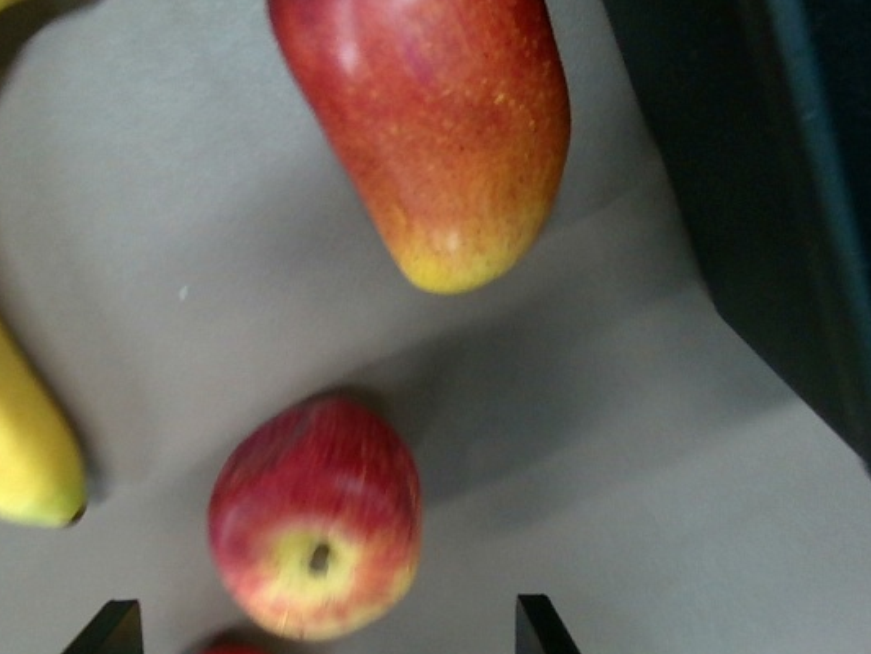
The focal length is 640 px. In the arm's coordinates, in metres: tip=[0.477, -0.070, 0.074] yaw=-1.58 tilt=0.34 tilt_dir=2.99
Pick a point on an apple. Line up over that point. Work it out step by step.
Apple: at (316, 517)
Going straight down, the gripper lands at: (340, 551)
Error right in the picture ≈ -0.006 m
Error up in the picture ≈ 0.011 m
Picture right, in the arm's axes = (cos(yaw), sin(yaw)) = (cos(-1.58), sin(-1.58)) = (-0.009, -1.000)
Picture up, in the arm's axes = (-sin(yaw), cos(yaw)) = (1.000, -0.009)
Move = error right × picture right + error up × picture up = -0.006 × (-0.009, -1.000) + 0.011 × (1.000, -0.009) = (0.011, 0.006) m
Target = tip + move = (0.477, -0.070) + (0.011, 0.006) = (0.488, -0.064) m
Length of the move = √(0.011² + 0.006²) = 0.013 m
Lined up already (within 0.02 m)? 0.013 < 0.02, so yes
